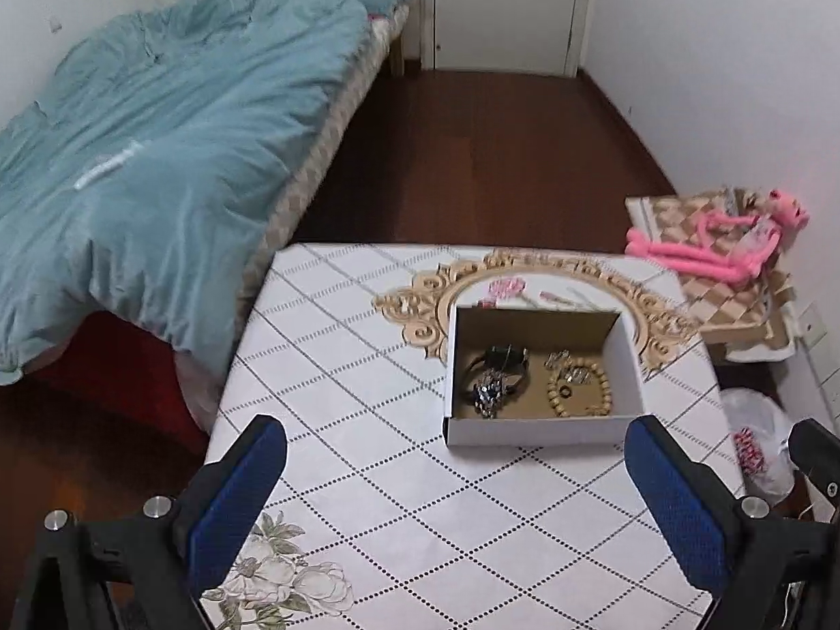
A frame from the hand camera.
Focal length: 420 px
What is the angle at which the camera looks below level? 52°.
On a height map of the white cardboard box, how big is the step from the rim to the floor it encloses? 7.2 centimeters.
